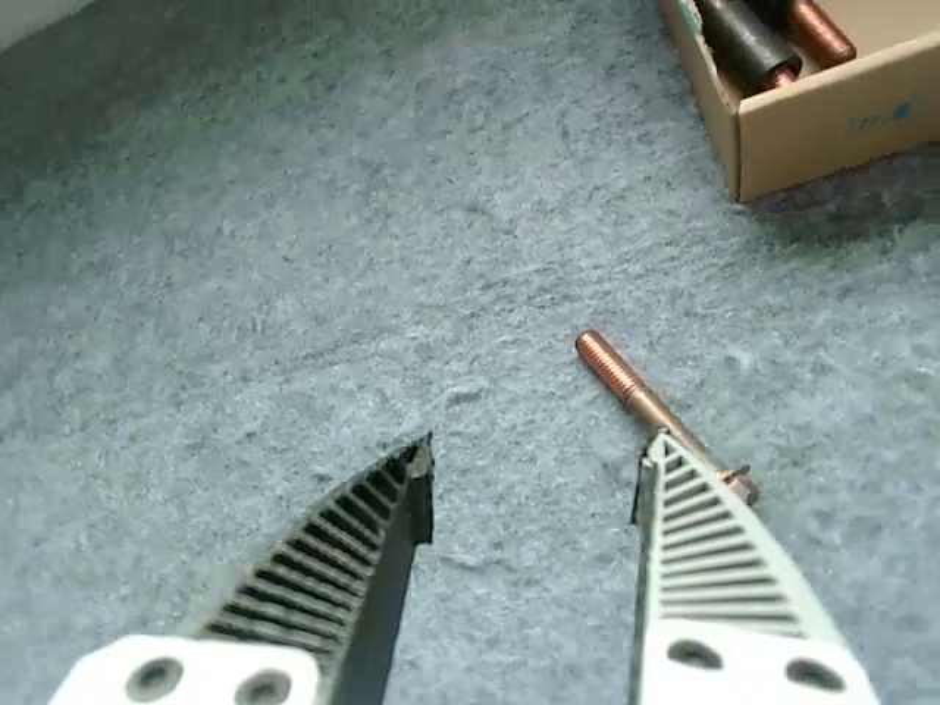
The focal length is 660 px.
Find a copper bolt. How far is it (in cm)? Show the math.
Position in the image: (595, 351)
Opposite edges: (576, 338), (756, 499)
Size in the image = √((756 - 576)² + (499 - 338)²) = 241 px
Real size ≈ 7.4 cm
Depth = focal length · real size / size in the image = 660 · 7.4 / 241 = 20.3 cm
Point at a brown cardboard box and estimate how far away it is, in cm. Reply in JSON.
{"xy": [859, 110], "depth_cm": 18.9}
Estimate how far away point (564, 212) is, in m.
0.252
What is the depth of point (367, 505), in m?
0.110
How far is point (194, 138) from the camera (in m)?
0.349
